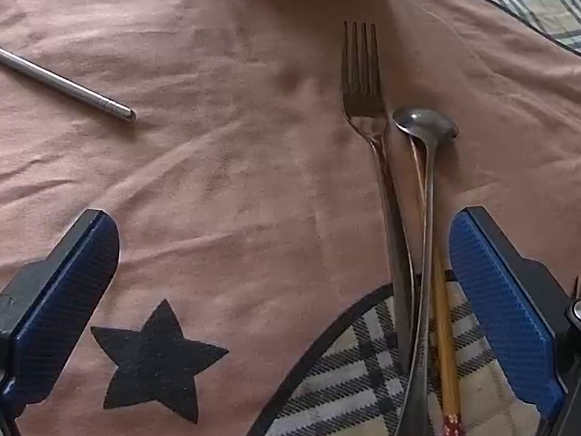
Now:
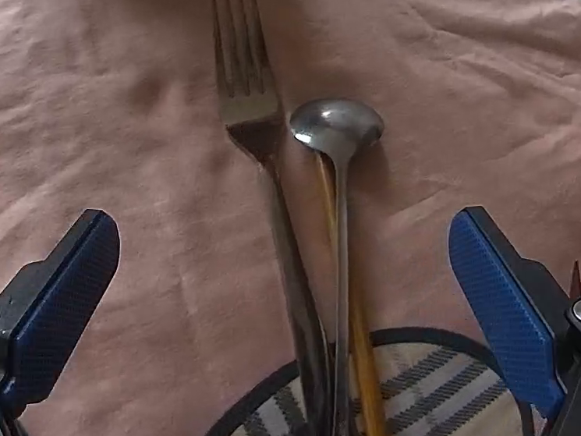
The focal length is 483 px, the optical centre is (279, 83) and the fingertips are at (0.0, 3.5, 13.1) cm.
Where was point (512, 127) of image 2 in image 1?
[545, 149]
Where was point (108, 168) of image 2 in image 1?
[259, 129]
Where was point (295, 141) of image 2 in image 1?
[397, 131]
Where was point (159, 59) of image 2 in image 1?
[297, 59]
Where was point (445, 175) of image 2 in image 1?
[497, 172]
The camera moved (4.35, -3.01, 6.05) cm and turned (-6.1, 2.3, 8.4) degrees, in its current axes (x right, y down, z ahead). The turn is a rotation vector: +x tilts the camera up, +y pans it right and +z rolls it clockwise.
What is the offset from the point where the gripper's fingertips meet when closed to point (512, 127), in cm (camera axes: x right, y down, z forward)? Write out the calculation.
Same point in image 1: (545, 149)
Lens distortion: noticeable, but triangulation still works here
With the camera's turn undone = (545, 149) rotated by (6.1, -2.3, -8.4) degrees = (522, 59)
Parallax in y = 59 − 127 = -68 px
Pixels from centre = 59 − 83 = -24 px
Depth = (focal length × move down − pixels from centre × move ahead) / parallax = (483 × (-3.01) − (-24) × 6.05) / (-68) = (-1453.83 − (-145.2)) / (-68) = -1308.63 / (-68) = 19.2 cm
Right of the camera ≈ 10.2 cm
Down from the camera ≈ 1.9 cm
Offset = (right, down, depth) − fingertips = (10.2, 1.9, 19.2) − (0.0, 3.5, 13.1) = (10.2, -1.6, 6.1) cm
Would closing now pinch that exact spot? no
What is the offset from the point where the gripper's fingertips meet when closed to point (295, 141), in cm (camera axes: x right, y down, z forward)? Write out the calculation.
Same point in image 1: (397, 131)
Lens distortion: small
With the camera's turn undone = (397, 131) rotated by (6.1, -2.3, -8.4) degrees = (378, 63)
Parallax in x = 378 − 295 = 83 px
Pixels from centre = 378 − 279 = 99 px
Depth = (focal length × move right − pixels from centre × move ahead) / parallax = (483 × 4.35 − 99 × 6.05) / 83 = (2101.05 − 598.95) / 83 = 1502.1 / 83 = 18.1 cm
Right of the camera = (x − centre x) × depth / focal length = (295 − 279) × 18.1 / 483 = 0.6 cm
Down from the camera = (y − centre y) × depth / focal length = (141 − 83) × 18.1 / 483 = 2.2 cm
Offset = (right, down, depth) − fingertips = (0.6, 2.2, 18.1) − (0.0, 3.5, 13.1) = (0.6, -1.3, 5.0) cm
Would closing now pinch that exact spot? no
